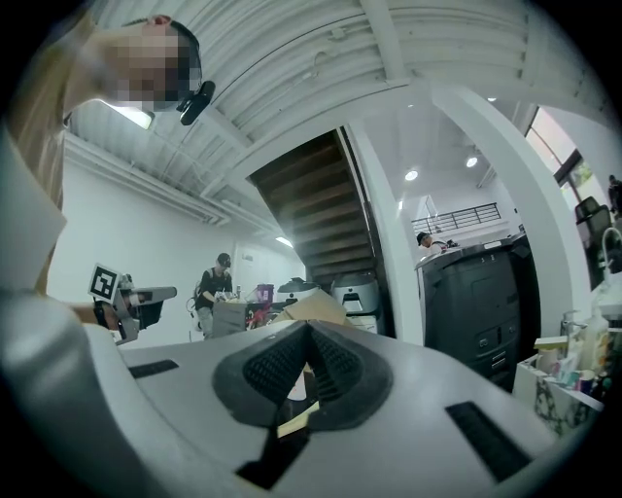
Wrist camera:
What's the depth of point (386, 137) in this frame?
Roughly 9.2 ft
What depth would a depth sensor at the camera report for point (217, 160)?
Roughly 5.6 ft
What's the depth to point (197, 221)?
Roughly 8.1 ft
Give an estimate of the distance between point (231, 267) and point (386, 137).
Roughly 15.2 ft
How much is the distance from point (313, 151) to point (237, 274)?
Roughly 9.1 ft
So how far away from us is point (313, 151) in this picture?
Roughly 5.2 ft
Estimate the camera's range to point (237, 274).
Roughly 9.8 ft
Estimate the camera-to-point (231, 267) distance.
Roughly 9.5 ft
